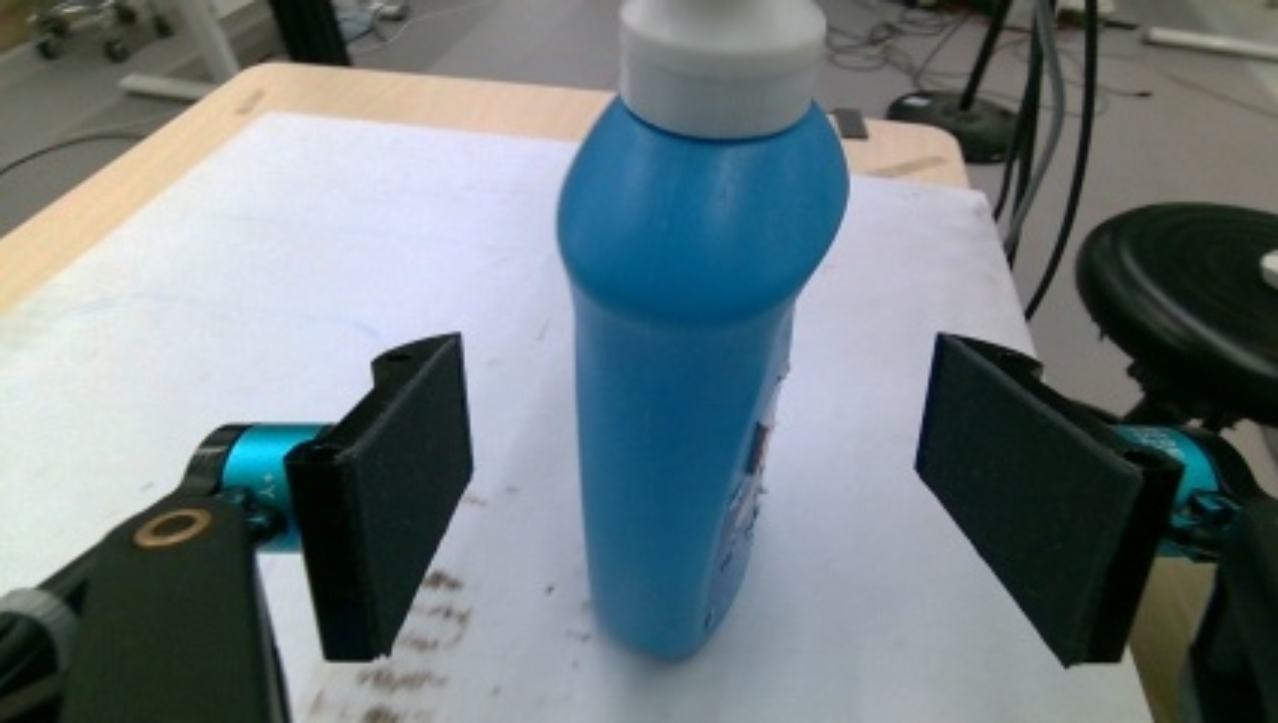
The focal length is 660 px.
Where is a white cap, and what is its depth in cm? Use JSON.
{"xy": [721, 55], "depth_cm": 9.5}
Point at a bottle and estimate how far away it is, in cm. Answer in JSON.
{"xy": [703, 200], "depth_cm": 10.4}
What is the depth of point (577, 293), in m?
0.12
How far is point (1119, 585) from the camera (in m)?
0.07
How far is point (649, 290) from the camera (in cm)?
10.8
